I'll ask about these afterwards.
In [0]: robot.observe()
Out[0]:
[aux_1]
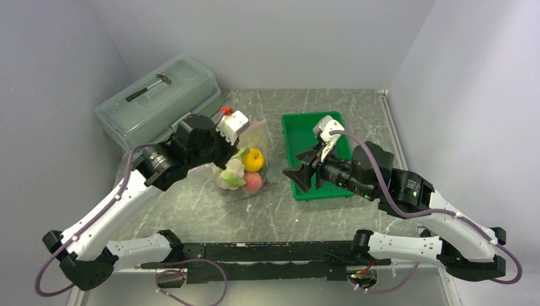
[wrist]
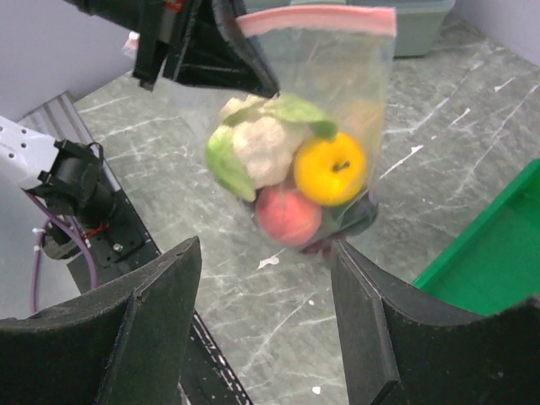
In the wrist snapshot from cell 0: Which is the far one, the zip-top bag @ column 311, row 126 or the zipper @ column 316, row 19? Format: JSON {"answer": "zip-top bag"}
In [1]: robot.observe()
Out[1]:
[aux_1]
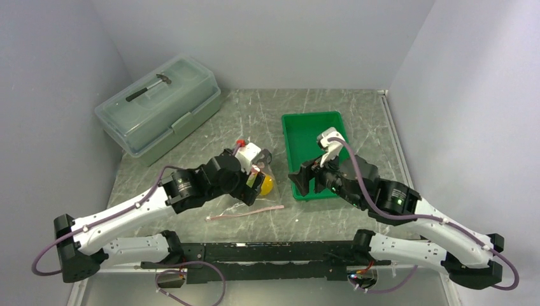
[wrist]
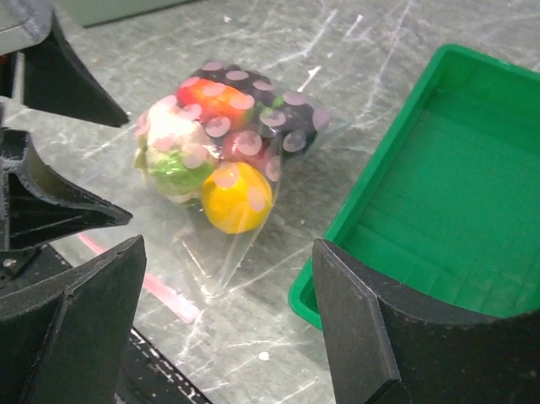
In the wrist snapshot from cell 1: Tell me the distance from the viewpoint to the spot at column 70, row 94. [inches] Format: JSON {"answer_in": 10.2}
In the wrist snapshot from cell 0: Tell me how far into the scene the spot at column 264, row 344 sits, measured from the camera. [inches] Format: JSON {"answer_in": 18.9}
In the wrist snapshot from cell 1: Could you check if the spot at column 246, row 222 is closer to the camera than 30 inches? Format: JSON {"answer": true}
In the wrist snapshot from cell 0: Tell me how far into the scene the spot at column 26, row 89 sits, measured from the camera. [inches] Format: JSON {"answer_in": 27.6}
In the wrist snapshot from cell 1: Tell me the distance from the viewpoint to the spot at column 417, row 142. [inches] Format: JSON {"answer_in": 18.7}
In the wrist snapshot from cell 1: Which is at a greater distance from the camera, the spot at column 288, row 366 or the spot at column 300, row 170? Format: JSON {"answer": "spot at column 300, row 170"}
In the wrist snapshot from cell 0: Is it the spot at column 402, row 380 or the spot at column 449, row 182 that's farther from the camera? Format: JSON {"answer": "spot at column 449, row 182"}
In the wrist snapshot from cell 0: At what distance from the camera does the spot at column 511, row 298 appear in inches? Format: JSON {"answer_in": 18.2}
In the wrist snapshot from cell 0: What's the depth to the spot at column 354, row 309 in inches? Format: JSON {"answer_in": 3.8}
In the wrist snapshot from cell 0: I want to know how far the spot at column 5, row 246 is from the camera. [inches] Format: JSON {"answer_in": 23.6}
